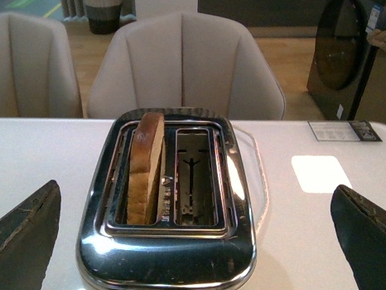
1. What vertical jog, in the tool frame, puts the fingertips in line with the toaster at 168,242? Round it.
down: 15 centimetres
2. What distance is the toaster at 168,242 from the camera at? Round it.
27 centimetres
